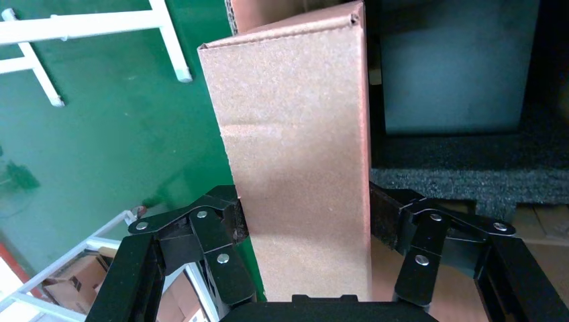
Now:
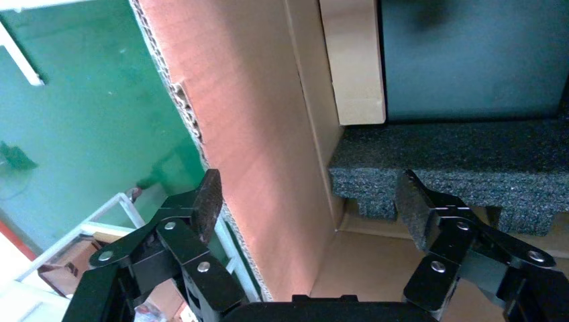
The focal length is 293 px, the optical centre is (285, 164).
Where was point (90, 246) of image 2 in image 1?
[95, 261]
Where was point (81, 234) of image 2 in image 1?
[86, 249]
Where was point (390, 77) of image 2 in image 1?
[387, 99]
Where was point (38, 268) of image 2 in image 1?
[42, 282]
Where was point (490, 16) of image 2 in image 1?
[461, 54]
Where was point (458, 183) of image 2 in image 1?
[441, 180]
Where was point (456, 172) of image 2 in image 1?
[439, 171]
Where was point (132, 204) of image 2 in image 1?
hidden
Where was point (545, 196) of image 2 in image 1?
[507, 190]
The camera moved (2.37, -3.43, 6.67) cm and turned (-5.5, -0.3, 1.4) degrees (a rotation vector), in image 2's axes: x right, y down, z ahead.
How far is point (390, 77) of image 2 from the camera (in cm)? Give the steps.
Same point in image 1: (387, 99)
Lens distortion: small
Without the rotation = (387, 99) rotated by (5.5, 0.3, -1.4) degrees = (389, 66)
Shift in y = 66 - 77 = -11 px
Pixels from centre = 66 - 164 = -98 px
Depth = (focal length * move down - pixels from centre * move ahead) / shift = (293 * (-3.43) - (-98) * 6.67) / (-11) = (-1004.99 - (-653.66)) / (-11) = -351.33 / (-11) = 31.9 cm
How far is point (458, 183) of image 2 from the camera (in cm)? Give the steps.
Same point in image 1: (441, 180)
Lens distortion: small
Without the rotation = (441, 180) rotated by (5.5, 0.3, -1.4) degrees = (443, 148)
Shift in y = 148 - 183 = -35 px
Pixels from centre = 148 - 164 = -16 px
Depth = (focal length * move down - pixels from centre * move ahead) / shift = (293 * (-3.43) - (-16) * 6.67) / (-35) = (-1004.99 - (-106.72)) / (-35) = -898.27 / (-35) = 25.7 cm
